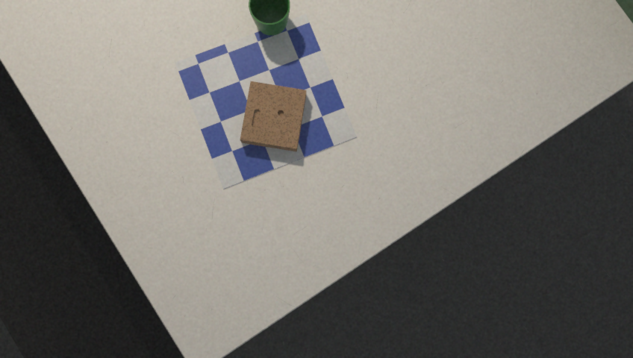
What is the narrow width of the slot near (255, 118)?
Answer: roughly 0.011 m
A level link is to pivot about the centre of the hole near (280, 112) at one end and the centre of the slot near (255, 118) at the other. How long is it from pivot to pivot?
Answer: roughly 0.045 m
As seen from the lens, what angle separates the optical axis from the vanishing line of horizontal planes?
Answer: roughly 83 degrees
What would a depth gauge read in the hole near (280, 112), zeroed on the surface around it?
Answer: roughly 0.006 m
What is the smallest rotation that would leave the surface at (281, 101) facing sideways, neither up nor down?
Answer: roughly 90 degrees
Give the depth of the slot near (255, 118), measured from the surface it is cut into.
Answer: roughly 0.005 m
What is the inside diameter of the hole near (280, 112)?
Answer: roughly 0.011 m
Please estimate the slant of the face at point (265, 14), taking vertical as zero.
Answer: roughly 90 degrees
